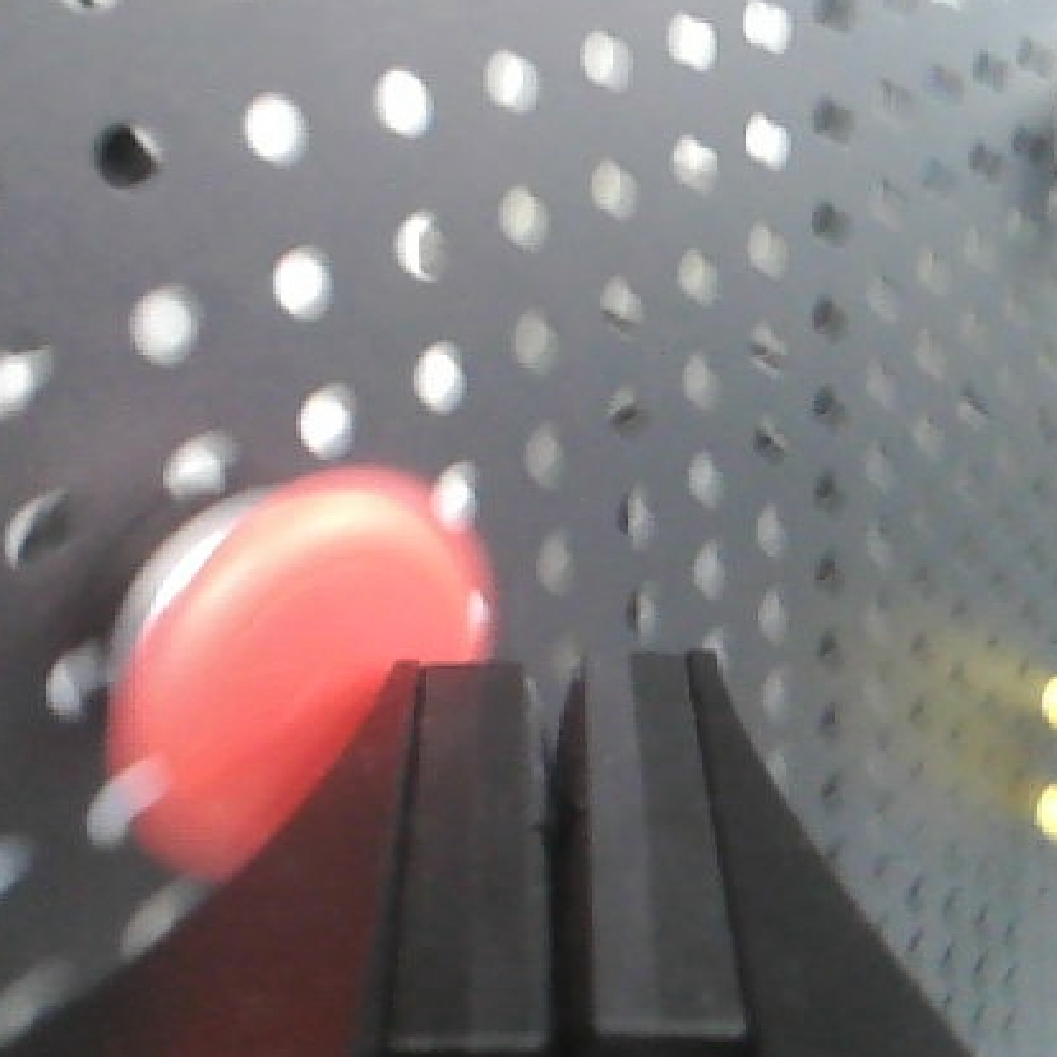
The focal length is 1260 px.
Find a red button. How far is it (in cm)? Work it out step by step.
Position in the image: (338, 580)
Edge pixels: (157, 765), (438, 520)
Size in pixels = √((438 - 157)² + (765 - 520)²) = 373 px
Real size ≈ 3.7 cm
Distance = focal length × real size / size in pixels = 1260 × 3.7 / 373 = 12.5 cm
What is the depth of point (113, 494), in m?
0.132
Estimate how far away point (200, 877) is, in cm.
14.7
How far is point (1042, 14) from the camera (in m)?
0.234
